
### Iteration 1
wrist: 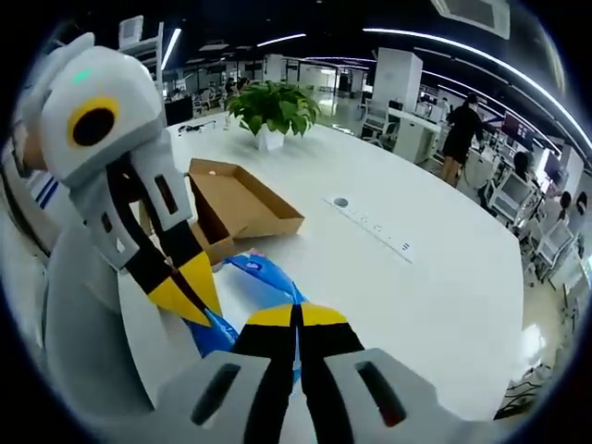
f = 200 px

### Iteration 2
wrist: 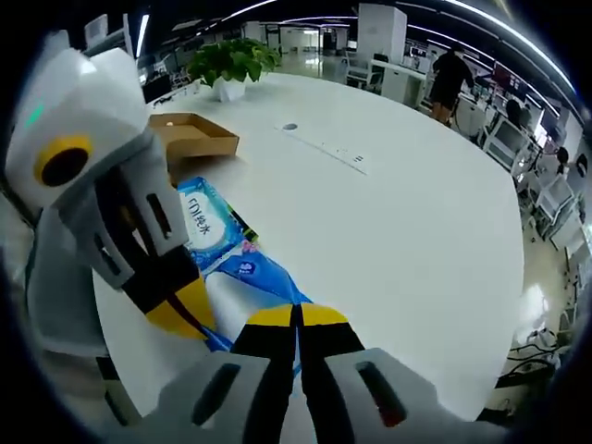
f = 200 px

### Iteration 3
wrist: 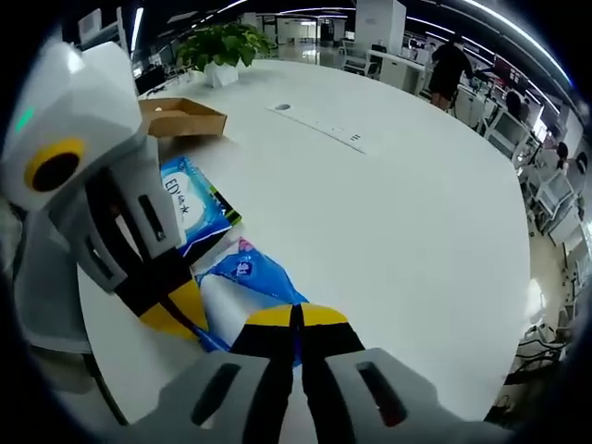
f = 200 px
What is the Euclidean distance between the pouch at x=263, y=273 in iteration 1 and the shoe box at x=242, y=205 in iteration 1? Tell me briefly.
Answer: ~29.3 cm
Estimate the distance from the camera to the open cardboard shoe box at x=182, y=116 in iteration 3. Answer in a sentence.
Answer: The open cardboard shoe box at x=182, y=116 in iteration 3 sits about 24.8 cm away.
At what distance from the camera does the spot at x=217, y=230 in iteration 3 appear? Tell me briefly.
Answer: Somewhere near 18.7 cm.
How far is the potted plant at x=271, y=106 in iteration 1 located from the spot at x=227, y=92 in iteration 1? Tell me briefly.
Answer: Approximately 575.4 cm.
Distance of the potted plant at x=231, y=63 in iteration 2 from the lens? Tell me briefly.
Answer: 53.4 cm from the camera.
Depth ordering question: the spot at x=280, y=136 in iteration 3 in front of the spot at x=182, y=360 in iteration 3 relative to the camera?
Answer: no
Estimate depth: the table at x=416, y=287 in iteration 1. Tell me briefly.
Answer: 32.6 cm.
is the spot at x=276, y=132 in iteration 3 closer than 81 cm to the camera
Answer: yes
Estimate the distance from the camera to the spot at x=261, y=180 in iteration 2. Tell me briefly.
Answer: Approximately 35.0 cm.
